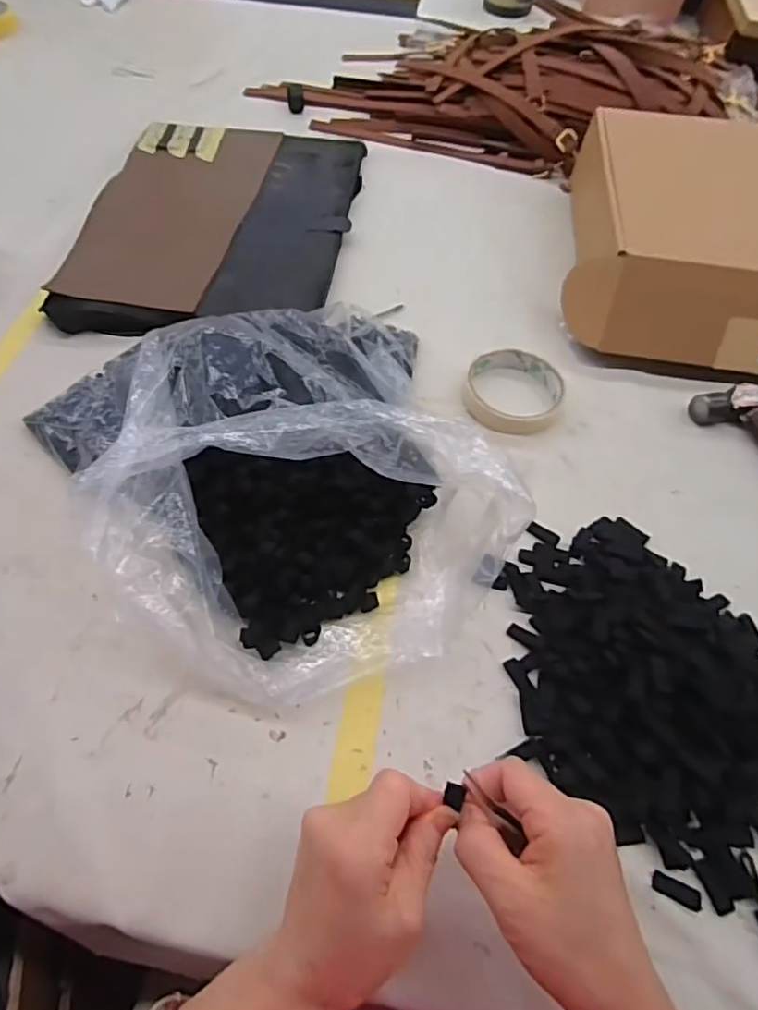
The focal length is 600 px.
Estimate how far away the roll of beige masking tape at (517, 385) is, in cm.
52.3
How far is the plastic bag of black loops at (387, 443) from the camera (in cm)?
43.4
